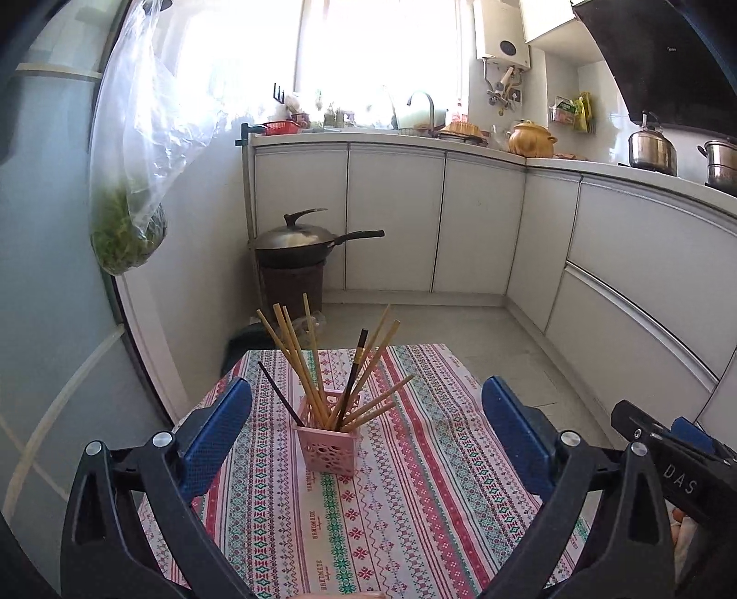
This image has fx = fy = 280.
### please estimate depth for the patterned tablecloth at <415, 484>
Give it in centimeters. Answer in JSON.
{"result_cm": 32.7}

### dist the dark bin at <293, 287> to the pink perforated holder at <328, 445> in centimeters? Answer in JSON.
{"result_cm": 75.4}

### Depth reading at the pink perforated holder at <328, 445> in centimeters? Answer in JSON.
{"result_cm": 31.0}

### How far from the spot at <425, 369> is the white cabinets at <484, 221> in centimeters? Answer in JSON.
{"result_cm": 90.4}

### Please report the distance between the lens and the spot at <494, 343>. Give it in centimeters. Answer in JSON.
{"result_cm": 111.2}

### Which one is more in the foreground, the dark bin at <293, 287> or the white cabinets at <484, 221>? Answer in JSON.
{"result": "dark bin"}

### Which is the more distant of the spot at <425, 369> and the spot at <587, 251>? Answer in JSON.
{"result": "spot at <587, 251>"}

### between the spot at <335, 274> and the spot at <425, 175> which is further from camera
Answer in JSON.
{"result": "spot at <335, 274>"}

